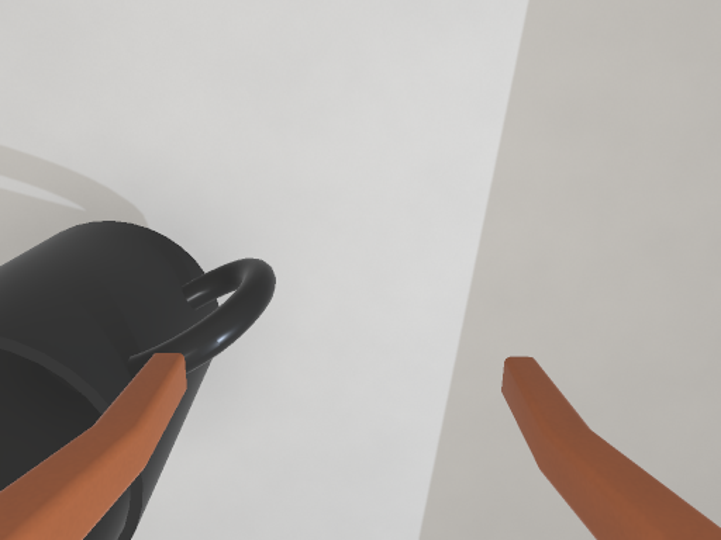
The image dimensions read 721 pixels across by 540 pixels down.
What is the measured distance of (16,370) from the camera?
0.23 m

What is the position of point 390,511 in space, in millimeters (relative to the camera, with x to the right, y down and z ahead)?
(14, 111, 273)

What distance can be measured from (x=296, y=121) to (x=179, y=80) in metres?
0.04

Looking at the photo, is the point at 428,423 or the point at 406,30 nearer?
the point at 406,30

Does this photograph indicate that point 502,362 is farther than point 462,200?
Yes

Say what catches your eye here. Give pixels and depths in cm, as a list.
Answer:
- mug (100, 336): 15.3 cm

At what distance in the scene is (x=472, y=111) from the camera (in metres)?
0.22

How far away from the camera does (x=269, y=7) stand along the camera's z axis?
20.5cm

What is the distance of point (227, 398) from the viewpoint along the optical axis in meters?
0.25

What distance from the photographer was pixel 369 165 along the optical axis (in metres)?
0.22

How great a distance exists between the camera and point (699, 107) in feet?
0.72

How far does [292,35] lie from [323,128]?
0.03 metres

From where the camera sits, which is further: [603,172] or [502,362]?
[502,362]

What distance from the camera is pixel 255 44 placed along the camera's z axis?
0.21m

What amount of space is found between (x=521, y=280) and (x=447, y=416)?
6.8 centimetres

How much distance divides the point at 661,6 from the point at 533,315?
0.12 metres

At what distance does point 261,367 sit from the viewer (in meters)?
0.25

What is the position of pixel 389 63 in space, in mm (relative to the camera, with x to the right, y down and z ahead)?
(10, -73, 212)
